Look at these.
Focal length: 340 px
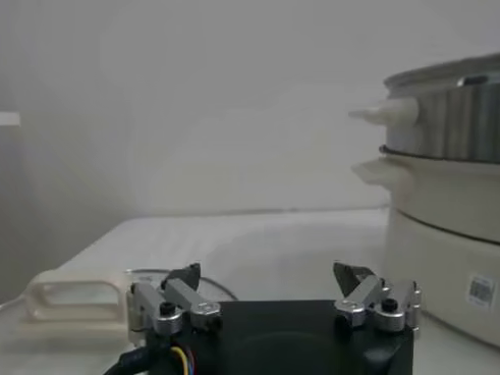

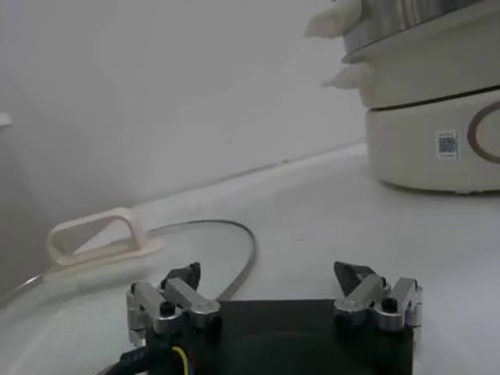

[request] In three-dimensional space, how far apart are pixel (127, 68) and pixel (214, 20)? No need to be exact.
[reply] Around 19 cm, point to point.
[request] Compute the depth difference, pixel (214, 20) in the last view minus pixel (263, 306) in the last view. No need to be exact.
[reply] It's 46 cm deeper.
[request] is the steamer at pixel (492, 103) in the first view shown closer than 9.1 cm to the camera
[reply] No.
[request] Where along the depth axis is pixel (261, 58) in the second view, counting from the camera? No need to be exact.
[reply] Estimated at 66 cm.
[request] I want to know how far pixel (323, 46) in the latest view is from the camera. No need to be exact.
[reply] It's roughly 66 cm from the lens.
